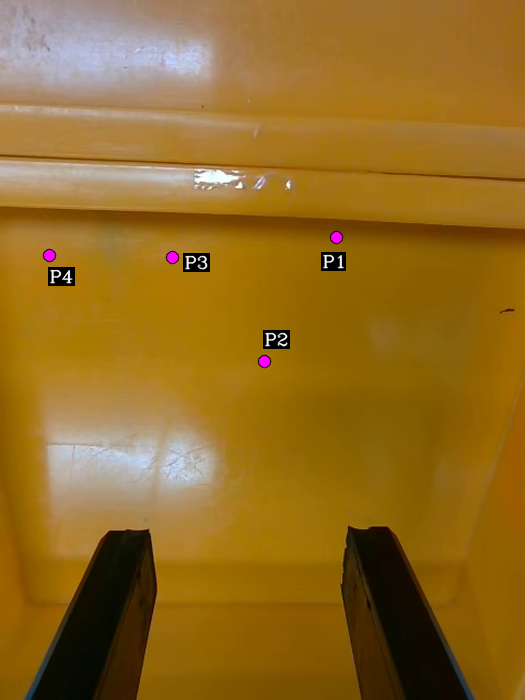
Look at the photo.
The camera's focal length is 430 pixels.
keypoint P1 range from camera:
207 mm
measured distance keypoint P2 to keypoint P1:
73 mm
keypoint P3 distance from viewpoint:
208 mm
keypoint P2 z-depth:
230 mm
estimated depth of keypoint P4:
207 mm
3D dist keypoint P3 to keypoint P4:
59 mm
